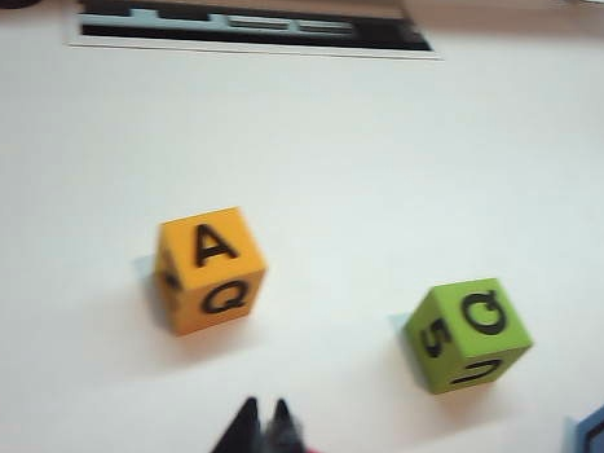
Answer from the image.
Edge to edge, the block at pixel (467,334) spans 70 mm.
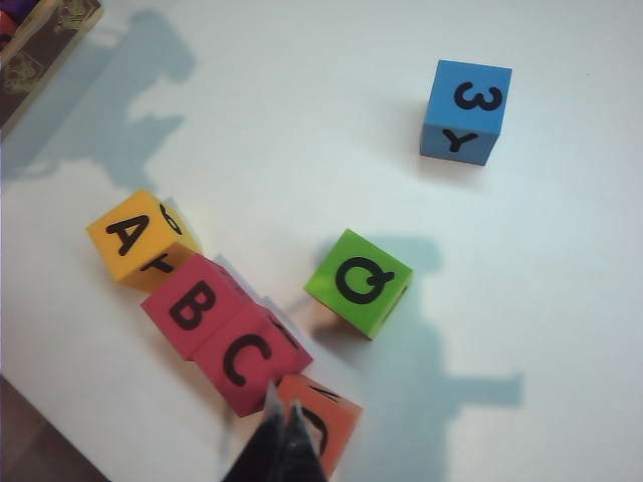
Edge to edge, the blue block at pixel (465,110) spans 49 mm.
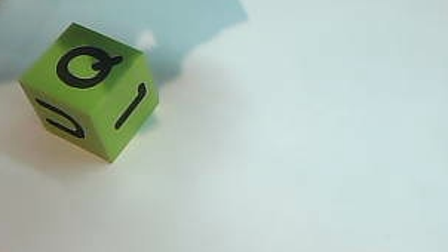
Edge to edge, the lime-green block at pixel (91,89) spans 69 mm.
